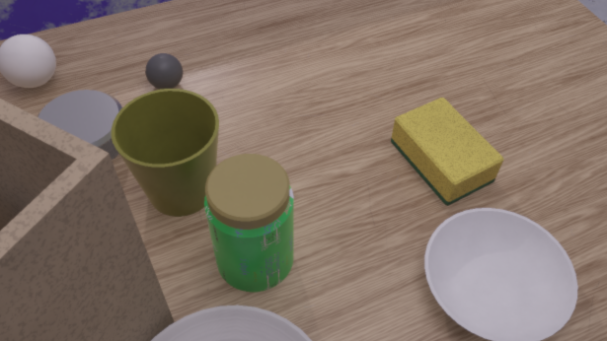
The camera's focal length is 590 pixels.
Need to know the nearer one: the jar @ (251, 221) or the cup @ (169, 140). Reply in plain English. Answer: The jar is closer.
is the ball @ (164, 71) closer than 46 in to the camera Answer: yes
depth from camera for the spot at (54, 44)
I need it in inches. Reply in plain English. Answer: It's roughly 27.9 in from the lens.
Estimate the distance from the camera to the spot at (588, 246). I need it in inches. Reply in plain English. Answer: The depth is 21.4 in.
